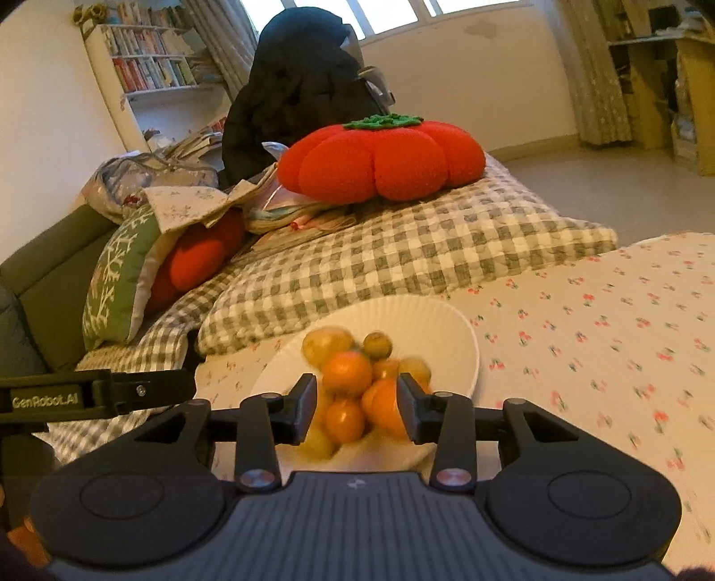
Pushing the grey checked cushion located at [490, 229] to the cherry-print cloth located at [607, 342] moves it, in depth from the camera, closer
For the orange located at [348, 370] to get to the grey checked cushion located at [490, 229], it must be dragged across the image to the right.
compared to the cherry-print cloth located at [607, 342], the orange located at [348, 370] is more to the left in this shot.
The plate located at [425, 327], compared to the cherry-print cloth located at [607, 342], appears on the left side in the image.
The grey checked cushion located at [490, 229] is the target; the vertical direction the orange located at [348, 370] needs to travel in the image is up.
